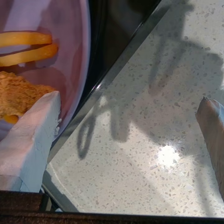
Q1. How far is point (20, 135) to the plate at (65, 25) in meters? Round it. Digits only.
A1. 0.08

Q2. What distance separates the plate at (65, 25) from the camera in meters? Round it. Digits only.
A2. 0.13

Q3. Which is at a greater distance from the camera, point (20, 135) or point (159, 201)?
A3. point (159, 201)

